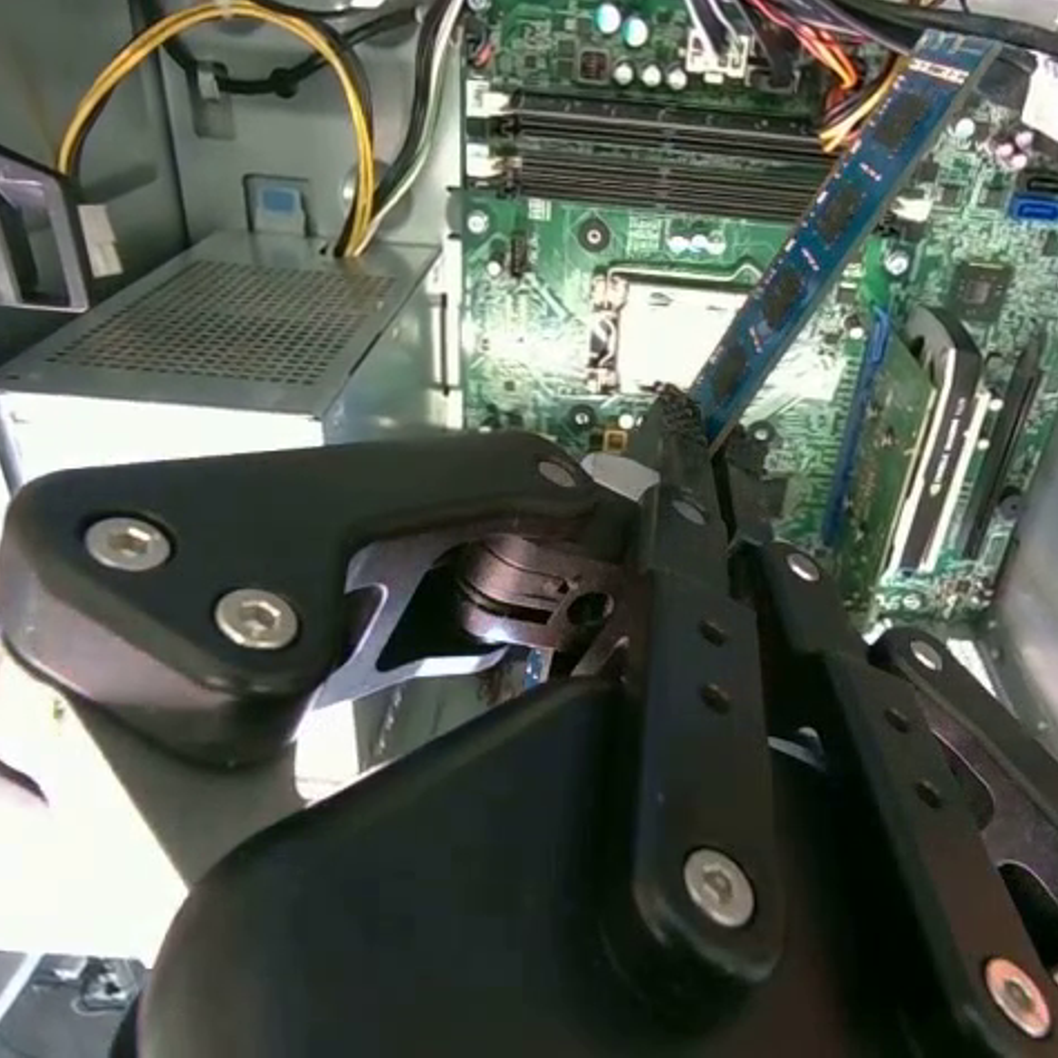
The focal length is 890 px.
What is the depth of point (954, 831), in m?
0.080
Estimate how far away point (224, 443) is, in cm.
21.8
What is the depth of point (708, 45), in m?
0.257
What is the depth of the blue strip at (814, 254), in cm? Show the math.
Actual span ≈ 7.4 cm
Edges: (704, 414), (964, 37)
Span in pixels = √((964 − 704)² + (414 − 37)²) = 458 px
Depth = focal length × actual span / span in pixels = 890 × 7.4 / 458 = 14.4 cm
